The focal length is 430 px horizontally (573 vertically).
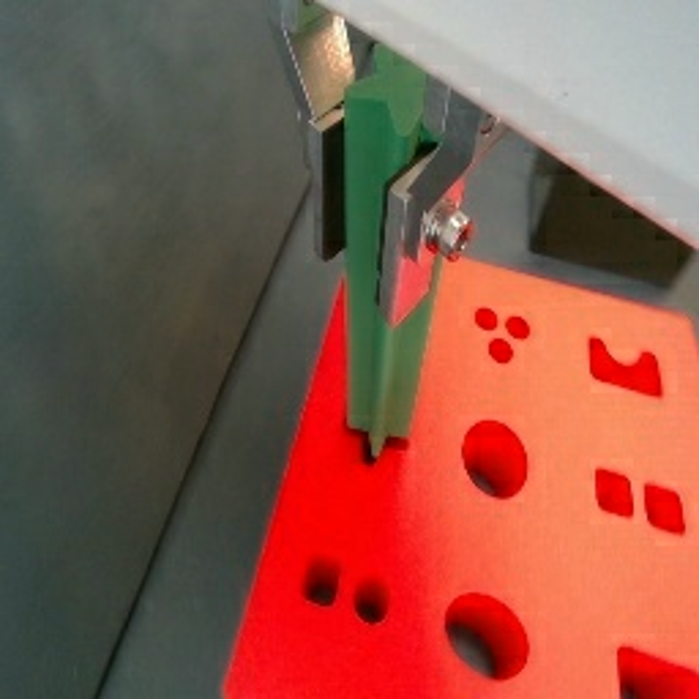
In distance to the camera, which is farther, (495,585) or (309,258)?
(309,258)

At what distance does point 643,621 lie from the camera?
0.194 m

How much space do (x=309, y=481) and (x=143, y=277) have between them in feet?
0.477

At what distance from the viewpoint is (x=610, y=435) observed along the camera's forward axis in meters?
0.237

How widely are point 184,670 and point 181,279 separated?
0.176 metres

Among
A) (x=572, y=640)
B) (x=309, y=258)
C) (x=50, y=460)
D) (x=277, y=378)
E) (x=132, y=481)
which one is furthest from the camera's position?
(x=309, y=258)

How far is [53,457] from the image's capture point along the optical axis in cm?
21.7

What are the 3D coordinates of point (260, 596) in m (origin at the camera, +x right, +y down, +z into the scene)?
(-0.037, 0.084, 0.196)

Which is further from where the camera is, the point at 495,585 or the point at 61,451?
the point at 61,451

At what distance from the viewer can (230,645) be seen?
23.0 centimetres

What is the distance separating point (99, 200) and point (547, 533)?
0.286 metres

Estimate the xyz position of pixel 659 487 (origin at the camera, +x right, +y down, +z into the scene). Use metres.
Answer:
(0.168, 0.054, 0.224)

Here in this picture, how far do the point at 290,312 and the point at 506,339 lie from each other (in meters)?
0.161

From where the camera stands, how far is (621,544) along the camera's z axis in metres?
0.209

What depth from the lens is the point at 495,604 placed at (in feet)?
0.653

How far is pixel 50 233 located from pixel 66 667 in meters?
0.168

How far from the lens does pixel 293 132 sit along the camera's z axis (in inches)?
15.48

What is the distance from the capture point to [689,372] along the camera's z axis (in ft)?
0.847

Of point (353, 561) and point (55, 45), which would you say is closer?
point (353, 561)

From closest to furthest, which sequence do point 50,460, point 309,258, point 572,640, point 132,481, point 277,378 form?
point 572,640, point 50,460, point 132,481, point 277,378, point 309,258

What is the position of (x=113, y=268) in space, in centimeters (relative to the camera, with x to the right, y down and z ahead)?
(-13.6, -3.8, 25.4)

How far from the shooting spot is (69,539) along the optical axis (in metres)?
0.217

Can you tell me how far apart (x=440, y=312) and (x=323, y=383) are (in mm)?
86
